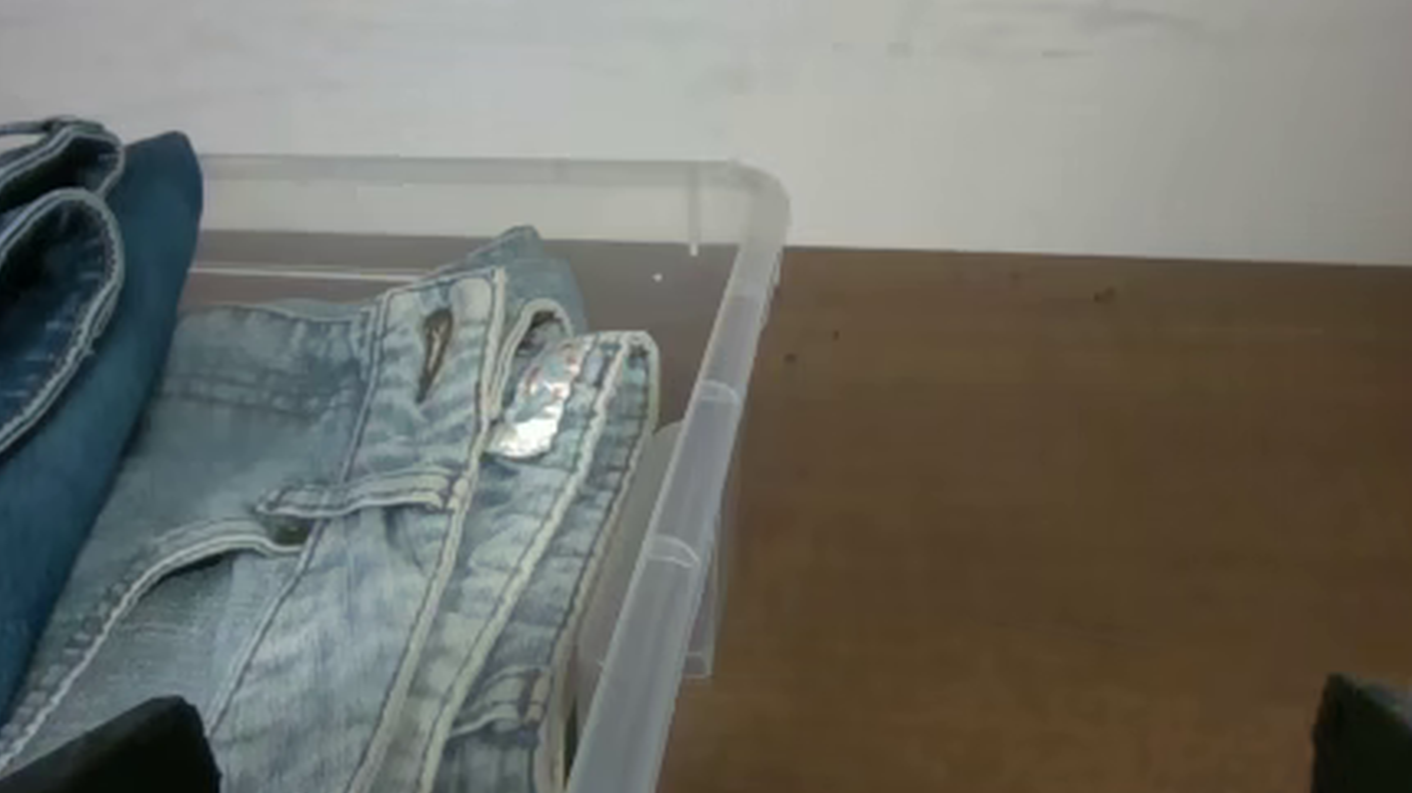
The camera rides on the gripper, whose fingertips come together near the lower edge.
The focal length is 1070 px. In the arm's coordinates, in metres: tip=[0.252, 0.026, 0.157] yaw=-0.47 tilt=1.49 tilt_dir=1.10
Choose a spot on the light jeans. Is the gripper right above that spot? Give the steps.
Light jeans: at (335, 568)
Spot straight below the gripper: below the picture
Offset right in the picture ≈ -0.085 m
Offset up in the picture ≈ 0.115 m
Picture right, in the arm's axes = (cos(yaw), sin(yaw)) = (cos(-0.47), sin(-0.47)) = (0.892, -0.453)
Picture up, in the arm's axes = (-sin(yaw), cos(yaw)) = (0.453, 0.892)
Move = offset right × picture right + offset up × picture up = -0.085 × (0.892, -0.453) + 0.115 × (0.453, 0.892) = (-0.024, 0.141) m
Target = tip + move = (0.252, 0.026) + (-0.024, 0.141) = (0.228, 0.167) m
Length of the move = √((-0.024)² + 0.141²) = 0.143 m
Lined up (within 0.02 m)? 0.143 ≥ 0.02, so no
